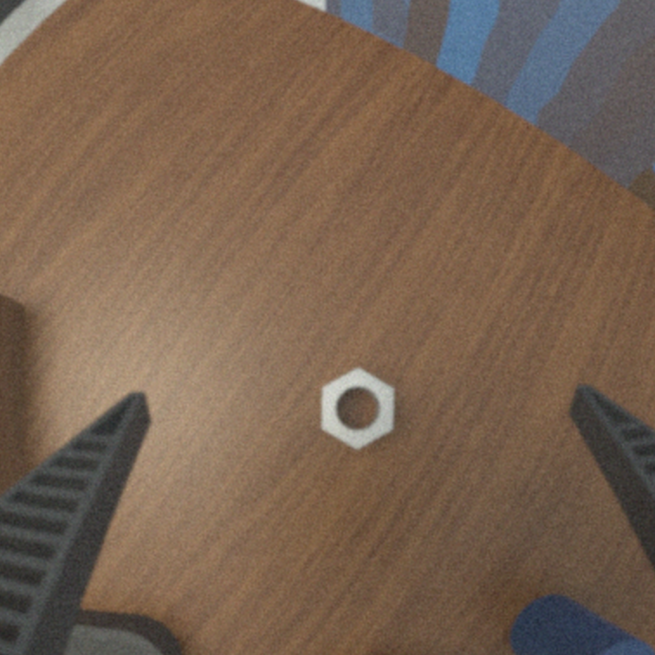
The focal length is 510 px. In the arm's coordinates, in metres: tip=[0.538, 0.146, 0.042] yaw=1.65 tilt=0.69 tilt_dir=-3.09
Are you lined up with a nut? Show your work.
Nut: pixel (382, 399)
Spot straight below the gripper: (340, 417)
Gap right in the picture ≈ 0.019 m
Gap up in the picture ≈ 0.009 m
Picture right, in the arm's axes = (cos(yaw), sin(yaw)) = (cos(1.65), sin(1.65)) = (-0.079, 0.997)
Picture up, in the arm's axes = (-sin(yaw), cos(yaw)) = (-0.997, -0.079)
Move = gap right × picture right + gap up × picture up = 0.019 × (-0.079, 0.997) + 0.009 × (-0.997, -0.079) = (-0.010, 0.018) m
New position = tip + move = (0.538, 0.146) + (-0.010, 0.018) = (0.528, 0.164) m
Distance to move = √((-0.010)² + 0.018²) = 0.021 m
Lined up (within 0.02 m)? 0.021 ≥ 0.02, so no
